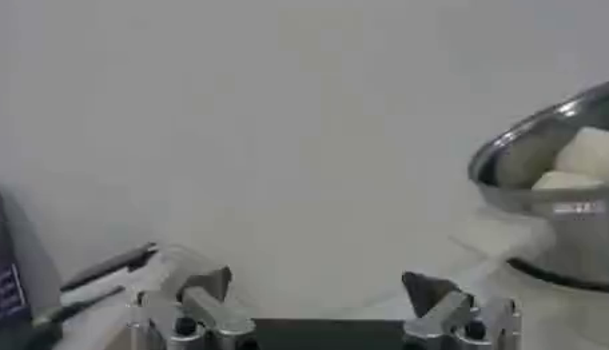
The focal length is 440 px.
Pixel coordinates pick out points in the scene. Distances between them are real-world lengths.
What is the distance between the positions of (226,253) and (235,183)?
0.12 metres

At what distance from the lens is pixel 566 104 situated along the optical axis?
0.47 m

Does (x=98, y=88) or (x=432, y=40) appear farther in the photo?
(x=98, y=88)

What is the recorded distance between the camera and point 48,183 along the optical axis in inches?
30.09

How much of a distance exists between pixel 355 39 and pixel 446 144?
8.27 inches

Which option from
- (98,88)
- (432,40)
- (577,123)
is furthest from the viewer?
(98,88)

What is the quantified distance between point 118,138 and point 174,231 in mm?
184

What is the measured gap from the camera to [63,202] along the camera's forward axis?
76.9 centimetres

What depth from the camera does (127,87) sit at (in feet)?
2.34

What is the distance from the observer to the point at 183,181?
0.74 metres

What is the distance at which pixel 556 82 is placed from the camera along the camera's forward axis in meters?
0.63

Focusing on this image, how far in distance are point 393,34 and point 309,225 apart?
325 mm

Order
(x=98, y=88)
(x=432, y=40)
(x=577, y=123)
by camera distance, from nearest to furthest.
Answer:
(x=577, y=123), (x=432, y=40), (x=98, y=88)

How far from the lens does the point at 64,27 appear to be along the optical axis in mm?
706

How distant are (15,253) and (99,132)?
254 mm

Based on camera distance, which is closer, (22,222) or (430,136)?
(430,136)

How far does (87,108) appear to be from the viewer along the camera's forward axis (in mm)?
729

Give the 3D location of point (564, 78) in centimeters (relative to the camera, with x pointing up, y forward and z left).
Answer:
(13.8, 62.8, -37.0)

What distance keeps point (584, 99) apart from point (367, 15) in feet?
1.02

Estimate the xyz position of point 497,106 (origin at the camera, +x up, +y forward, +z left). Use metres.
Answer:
(0.101, 0.649, -0.284)

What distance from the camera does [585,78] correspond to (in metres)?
0.62

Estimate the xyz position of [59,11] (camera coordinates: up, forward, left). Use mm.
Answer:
(267, 702, 399)

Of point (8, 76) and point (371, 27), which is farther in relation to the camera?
point (8, 76)
